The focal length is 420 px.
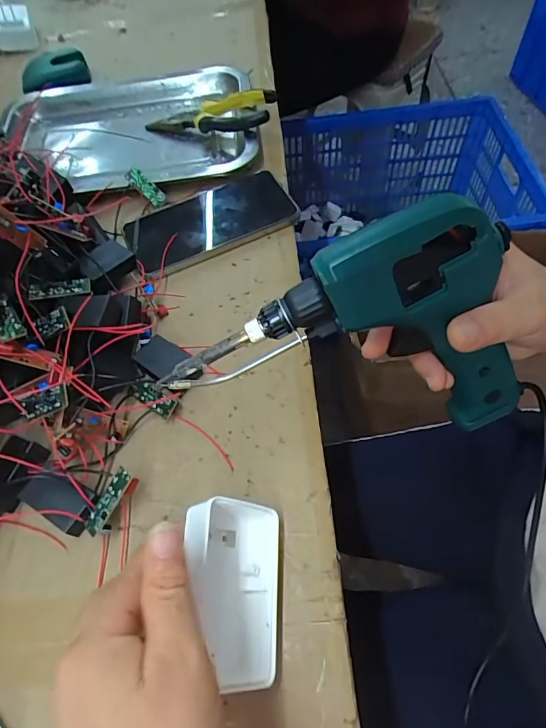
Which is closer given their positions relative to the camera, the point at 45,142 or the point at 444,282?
the point at 444,282

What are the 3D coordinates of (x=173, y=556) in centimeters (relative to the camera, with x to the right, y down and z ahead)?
(-4.5, 8.7, 19.1)

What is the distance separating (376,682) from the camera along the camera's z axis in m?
0.393

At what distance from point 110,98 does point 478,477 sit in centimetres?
63.5

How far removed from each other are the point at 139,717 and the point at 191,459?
0.551 ft

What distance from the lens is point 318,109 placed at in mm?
1170

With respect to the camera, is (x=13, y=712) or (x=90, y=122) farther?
(x=90, y=122)

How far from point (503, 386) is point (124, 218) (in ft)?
1.310

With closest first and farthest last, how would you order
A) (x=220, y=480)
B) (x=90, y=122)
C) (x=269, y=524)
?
(x=269, y=524), (x=220, y=480), (x=90, y=122)

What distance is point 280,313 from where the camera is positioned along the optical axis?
0.215 m

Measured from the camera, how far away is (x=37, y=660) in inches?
9.84

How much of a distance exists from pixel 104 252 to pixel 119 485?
21.7cm

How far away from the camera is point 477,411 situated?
0.282 metres

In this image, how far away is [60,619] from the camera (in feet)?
0.856

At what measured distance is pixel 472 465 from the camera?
1.420ft

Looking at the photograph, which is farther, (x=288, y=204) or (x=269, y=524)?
(x=288, y=204)

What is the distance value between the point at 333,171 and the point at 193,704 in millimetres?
1425

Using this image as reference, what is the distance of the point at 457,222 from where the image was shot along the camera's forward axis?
0.198 metres

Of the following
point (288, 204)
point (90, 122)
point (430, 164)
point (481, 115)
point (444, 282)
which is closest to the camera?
point (444, 282)

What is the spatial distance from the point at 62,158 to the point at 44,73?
0.168m

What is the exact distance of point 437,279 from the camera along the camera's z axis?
0.720 ft

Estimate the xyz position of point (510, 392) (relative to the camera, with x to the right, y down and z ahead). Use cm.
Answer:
(15.6, 1.9, 27.7)

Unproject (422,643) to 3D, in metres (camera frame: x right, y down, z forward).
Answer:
(0.141, 0.263, 0.398)
